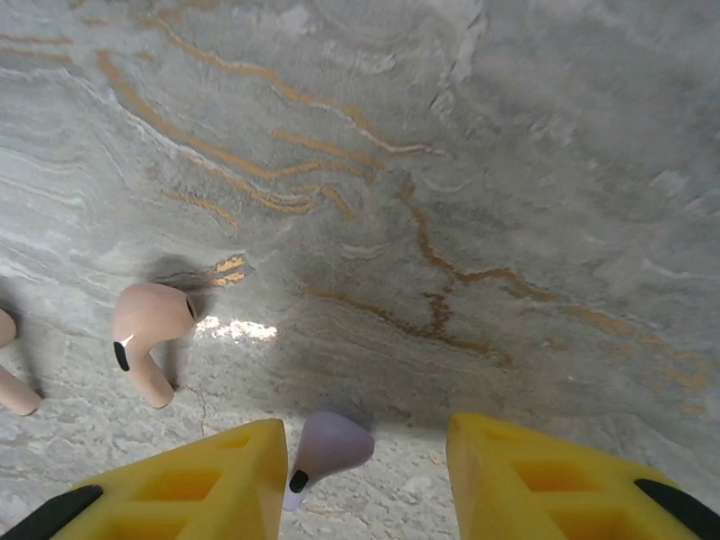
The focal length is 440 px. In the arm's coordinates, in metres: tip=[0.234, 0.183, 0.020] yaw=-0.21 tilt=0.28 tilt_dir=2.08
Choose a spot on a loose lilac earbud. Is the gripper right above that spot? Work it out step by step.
Loose lilac earbud: at (325, 443)
Spot straight below the gripper: (369, 428)
Gap right in the picture ≈ -0.009 m
Gap up in the picture ≈ -0.002 m
Picture right, in the arm's axes = (cos(yaw), sin(yaw)) = (cos(-0.21), sin(-0.21)) = (0.978, -0.208)
Picture up, in the arm's axes = (-sin(yaw), cos(yaw)) = (0.208, 0.978)
Move = gap right × picture right + gap up × picture up = -0.009 × (0.978, -0.208) + (-0.002) × (0.208, 0.978) = (-0.009, 0.000) m
Target = tip + move = (0.234, 0.183) + (-0.009, 0.000) = (0.225, 0.183) m
Length of the move = √((-0.009)² + 0.000²) = 0.009 m
Lined up (within 0.02 m)? 0.009 < 0.02, so yes
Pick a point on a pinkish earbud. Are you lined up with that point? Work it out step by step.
Pinkish earbud: at (149, 329)
Spot straight below the gripper: (369, 428)
Gap right in the picture ≈ -0.047 m
Gap up in the picture ≈ 0.023 m
Picture right, in the arm's axes = (cos(yaw), sin(yaw)) = (cos(-0.21), sin(-0.21)) = (0.978, -0.208)
Picture up, in the arm's axes = (-sin(yaw), cos(yaw)) = (0.208, 0.978)
Move = gap right × picture right + gap up × picture up = -0.047 × (0.978, -0.208) + 0.023 × (0.208, 0.978) = (-0.041, 0.032) m
Target = tip + move = (0.234, 0.183) + (-0.041, 0.032) = (0.193, 0.215) m
Length of the move = √((-0.041)² + 0.032²) = 0.052 m
Lined up (within 0.02 m)? 0.052 ≥ 0.02, so no
